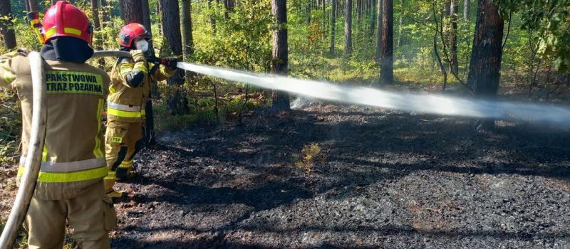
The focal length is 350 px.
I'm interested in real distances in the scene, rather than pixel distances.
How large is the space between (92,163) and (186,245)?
4.74ft

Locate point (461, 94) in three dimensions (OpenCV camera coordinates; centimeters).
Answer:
(497, -85, 987)

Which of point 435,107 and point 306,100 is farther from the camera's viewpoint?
point 306,100

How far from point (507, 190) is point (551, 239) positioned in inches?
43.4

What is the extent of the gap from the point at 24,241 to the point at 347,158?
434cm

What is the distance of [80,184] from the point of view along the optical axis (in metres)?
2.54

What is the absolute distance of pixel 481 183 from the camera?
4656 mm

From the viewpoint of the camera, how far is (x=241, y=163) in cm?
591

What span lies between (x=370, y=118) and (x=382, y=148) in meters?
2.17

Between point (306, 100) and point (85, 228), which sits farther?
point (306, 100)

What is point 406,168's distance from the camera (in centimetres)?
522

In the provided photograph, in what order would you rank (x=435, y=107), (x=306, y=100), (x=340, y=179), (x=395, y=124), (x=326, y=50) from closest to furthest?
(x=340, y=179), (x=395, y=124), (x=435, y=107), (x=306, y=100), (x=326, y=50)

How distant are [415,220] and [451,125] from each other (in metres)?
3.99

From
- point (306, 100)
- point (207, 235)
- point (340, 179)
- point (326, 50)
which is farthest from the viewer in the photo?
point (326, 50)

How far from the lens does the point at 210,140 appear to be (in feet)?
23.7

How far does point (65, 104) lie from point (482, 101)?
267 inches

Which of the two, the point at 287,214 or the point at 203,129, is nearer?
the point at 287,214

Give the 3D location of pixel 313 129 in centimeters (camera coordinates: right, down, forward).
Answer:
(61, 10, 757)

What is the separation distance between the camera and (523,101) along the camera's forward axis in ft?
27.9

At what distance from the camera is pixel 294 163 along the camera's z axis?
18.5ft

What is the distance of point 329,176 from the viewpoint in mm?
5062

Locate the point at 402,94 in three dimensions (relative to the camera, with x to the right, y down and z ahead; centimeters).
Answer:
(365, -94, 1091)

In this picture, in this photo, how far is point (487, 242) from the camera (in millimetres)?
3383
